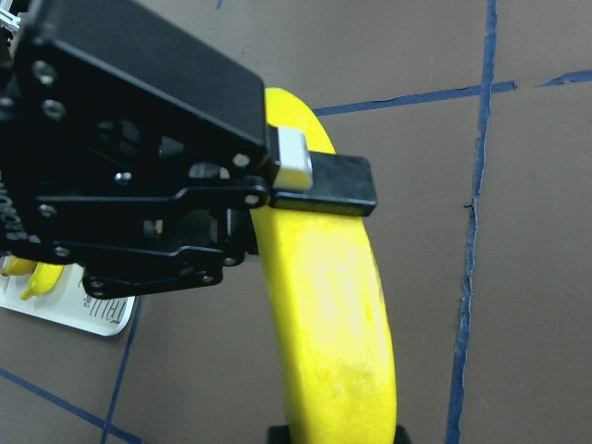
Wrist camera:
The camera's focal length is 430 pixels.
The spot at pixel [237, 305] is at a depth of 46.7 cm.
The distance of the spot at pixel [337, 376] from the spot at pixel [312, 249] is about 3.9 cm.
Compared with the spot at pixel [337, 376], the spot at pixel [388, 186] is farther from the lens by 28.9 cm.
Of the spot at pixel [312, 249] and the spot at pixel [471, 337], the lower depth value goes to the spot at pixel [312, 249].
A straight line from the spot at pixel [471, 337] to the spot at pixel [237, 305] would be 24.2 cm long.
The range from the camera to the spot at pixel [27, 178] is 12.8 cm.
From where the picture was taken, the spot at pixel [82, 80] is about 10.5 cm away.
